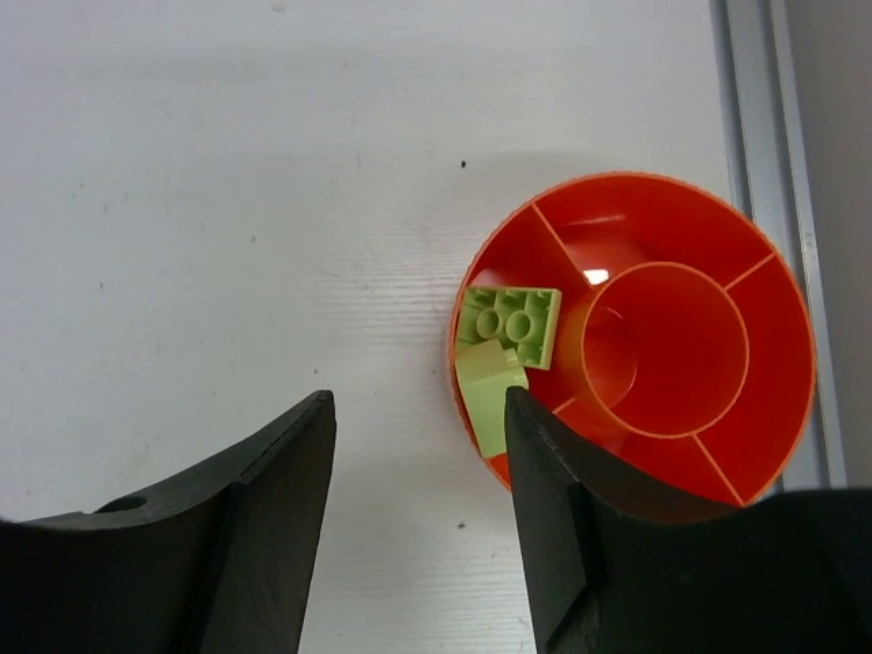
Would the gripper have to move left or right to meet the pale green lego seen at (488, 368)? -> Right
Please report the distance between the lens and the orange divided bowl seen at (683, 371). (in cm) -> Around 23.6 cm
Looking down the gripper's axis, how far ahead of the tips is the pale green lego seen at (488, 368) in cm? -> Around 3.4 cm
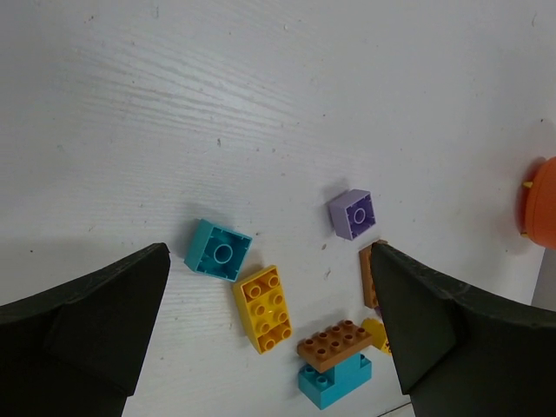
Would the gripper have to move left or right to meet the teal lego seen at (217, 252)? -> Left
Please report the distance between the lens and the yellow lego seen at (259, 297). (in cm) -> Around 24.3 cm
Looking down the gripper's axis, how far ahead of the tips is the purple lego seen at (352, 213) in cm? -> Around 9.4 cm
